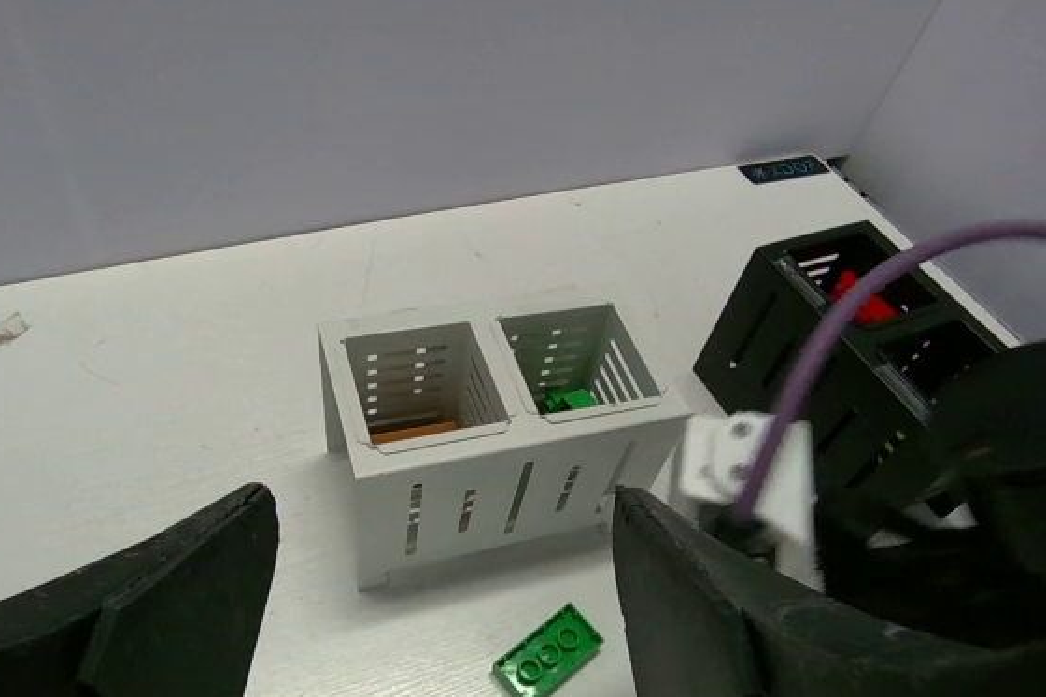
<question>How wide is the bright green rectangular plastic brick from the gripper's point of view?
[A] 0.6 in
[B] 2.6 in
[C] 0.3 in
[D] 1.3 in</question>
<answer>D</answer>
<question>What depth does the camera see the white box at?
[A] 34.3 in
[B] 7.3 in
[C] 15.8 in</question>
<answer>C</answer>
